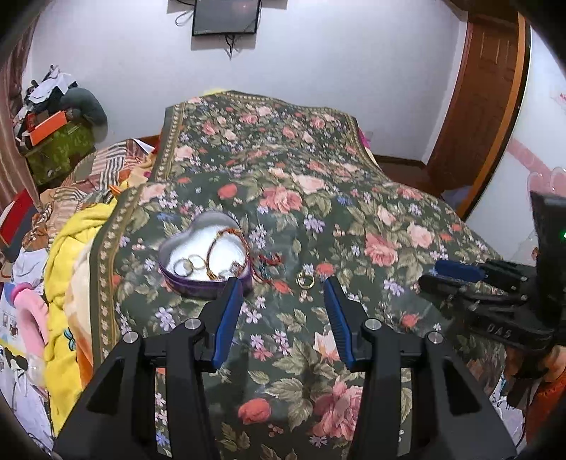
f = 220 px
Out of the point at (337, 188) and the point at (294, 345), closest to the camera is the point at (294, 345).
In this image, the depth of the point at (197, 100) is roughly 60 centimeters.
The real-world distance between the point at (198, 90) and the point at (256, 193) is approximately 134 centimeters.
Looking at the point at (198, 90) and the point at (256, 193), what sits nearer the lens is the point at (256, 193).
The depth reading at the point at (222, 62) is 106 centimeters.
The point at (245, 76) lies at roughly 118 centimeters from the camera.
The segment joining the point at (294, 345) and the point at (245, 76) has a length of 152 centimeters.
